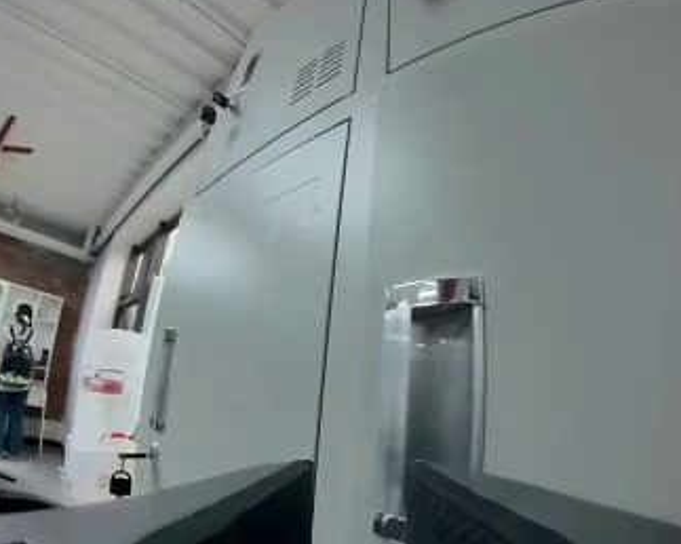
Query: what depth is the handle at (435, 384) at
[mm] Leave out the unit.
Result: 120
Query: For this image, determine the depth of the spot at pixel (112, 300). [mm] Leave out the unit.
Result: 3338
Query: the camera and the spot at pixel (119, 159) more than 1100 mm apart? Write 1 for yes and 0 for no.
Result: 1
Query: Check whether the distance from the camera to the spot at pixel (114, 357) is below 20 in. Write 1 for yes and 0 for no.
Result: 0
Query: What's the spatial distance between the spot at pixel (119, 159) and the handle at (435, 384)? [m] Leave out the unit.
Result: 3.369
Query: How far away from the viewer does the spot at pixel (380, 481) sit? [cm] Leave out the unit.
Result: 12.0
